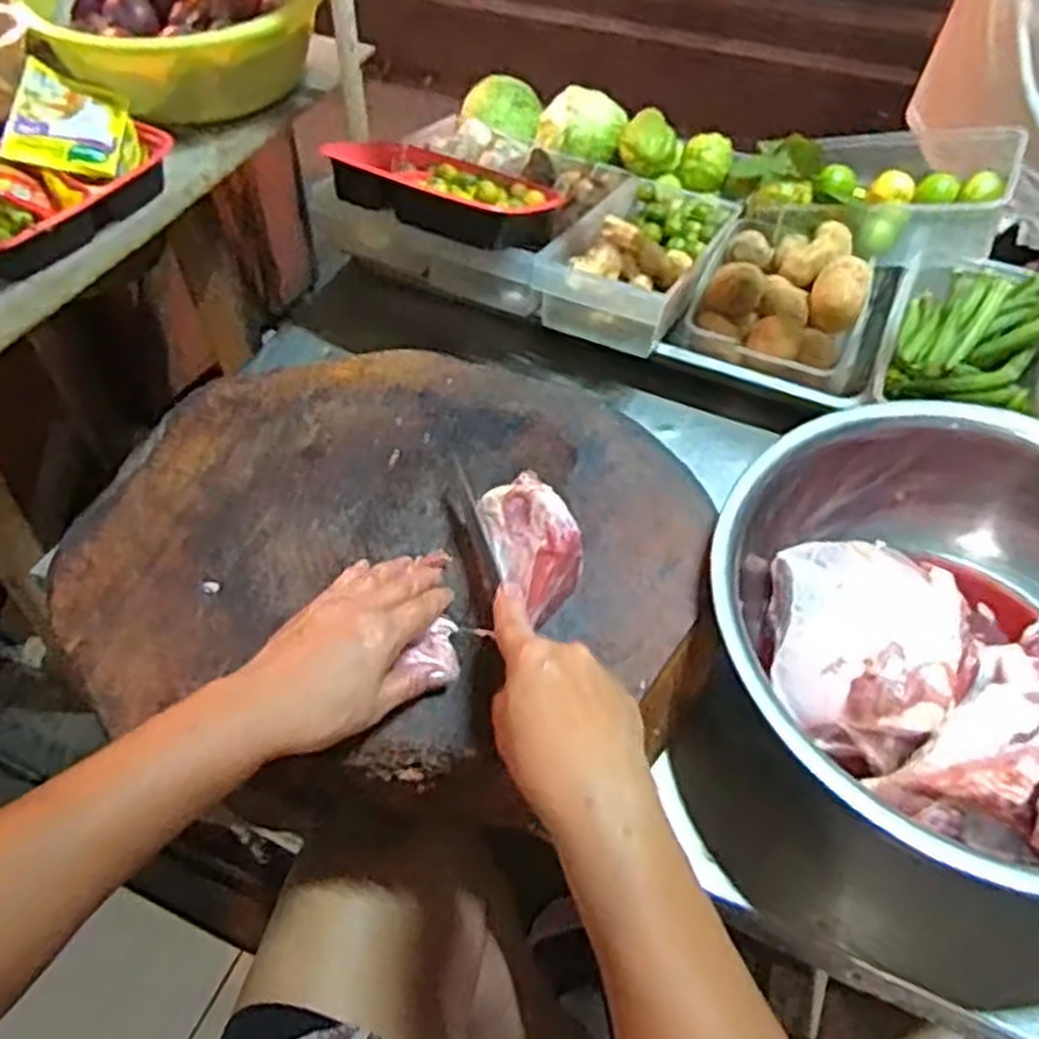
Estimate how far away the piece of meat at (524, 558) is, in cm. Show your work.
Endpoints: (490, 489), (556, 611)
Real size ≈ 9.4 cm
Apparent size = √((556 - 490)² + (611 - 489)²) = 139 px
Focal length ≈ 870 px
Depth = focal length · real size / apparent size = 870 · 9.4 / 139 = 58.8 cm
